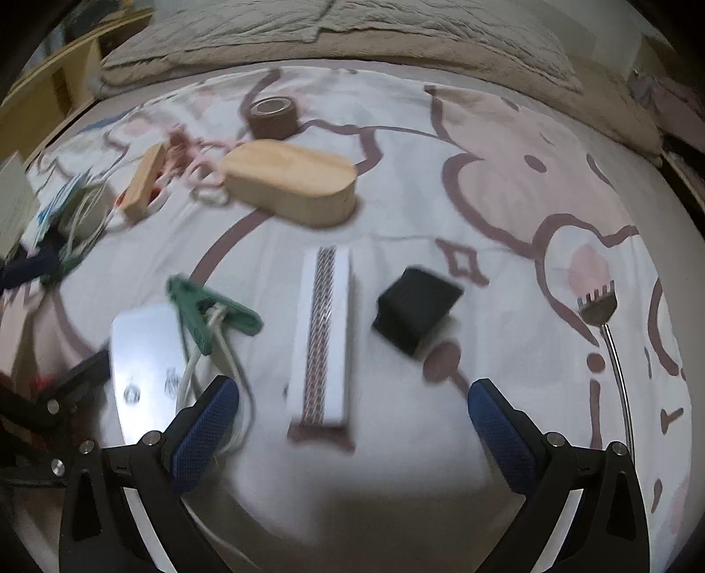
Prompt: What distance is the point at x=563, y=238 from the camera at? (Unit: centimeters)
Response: Roughly 14.6 cm.

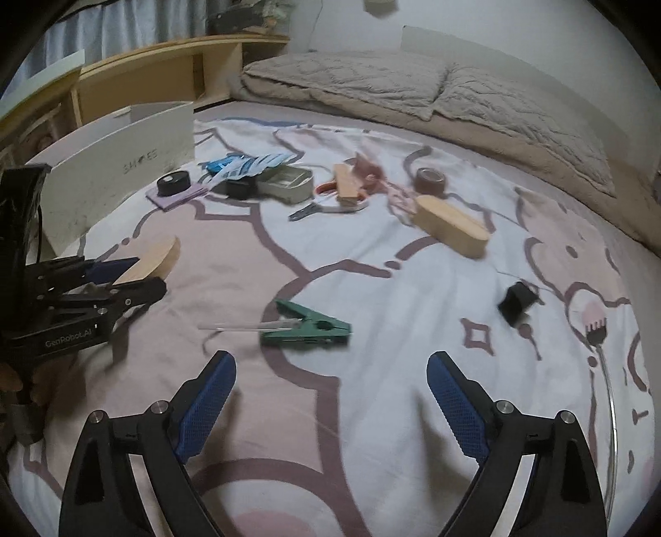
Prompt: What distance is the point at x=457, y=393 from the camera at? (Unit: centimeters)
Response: Roughly 8.1 cm.

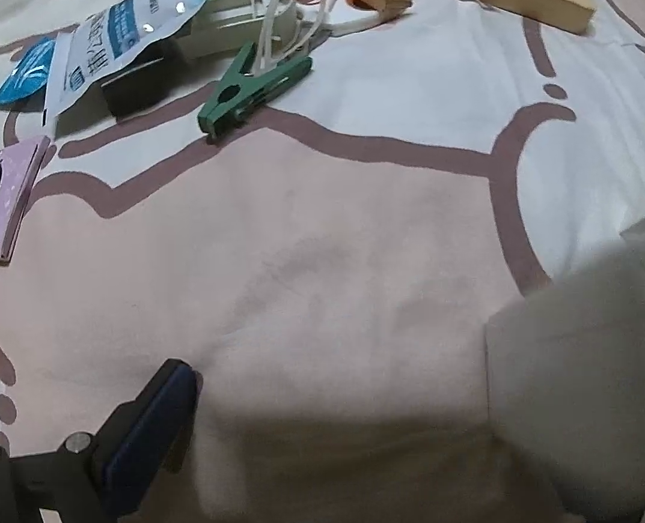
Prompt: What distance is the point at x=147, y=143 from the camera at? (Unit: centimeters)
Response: Roughly 13.0 cm.

